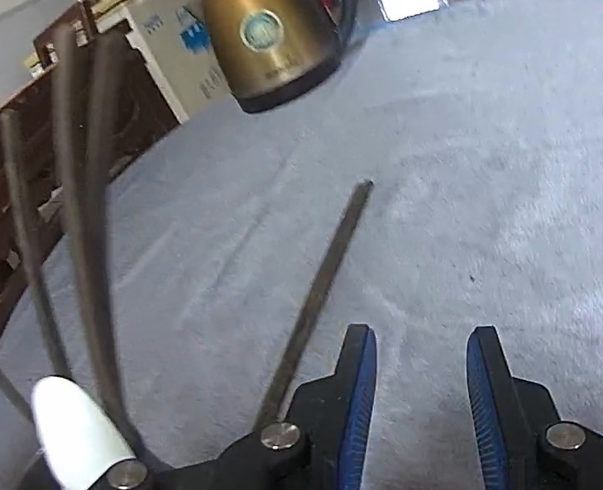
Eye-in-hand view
How far does the spot at pixel (x=135, y=368) lie from the point of view of this shot, in m?
=> 0.379 metres
What is the range offset of the spot at pixel (x=359, y=92) behind the spot at pixel (x=384, y=242), in m?
=> 0.207 metres
Quick one: the spot at pixel (x=499, y=399) or the spot at pixel (x=492, y=157), which is farther out from the camera?
=> the spot at pixel (x=492, y=157)
